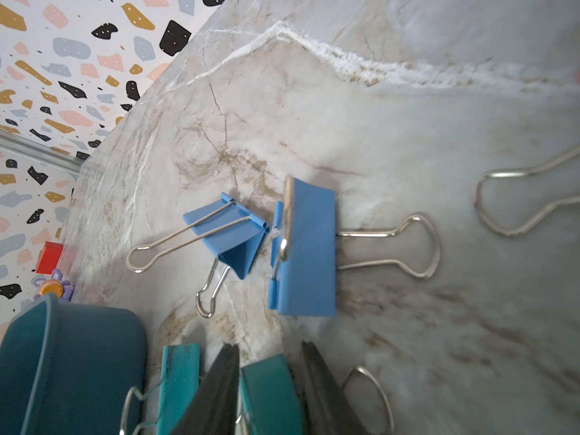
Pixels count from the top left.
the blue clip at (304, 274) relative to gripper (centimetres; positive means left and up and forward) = (-1.3, 2.8, 1.1)
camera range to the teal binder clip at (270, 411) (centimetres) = 9.1
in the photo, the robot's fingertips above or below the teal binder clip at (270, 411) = above
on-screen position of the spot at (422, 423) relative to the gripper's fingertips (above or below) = below
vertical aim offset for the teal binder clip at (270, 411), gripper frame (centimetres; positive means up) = -1.4
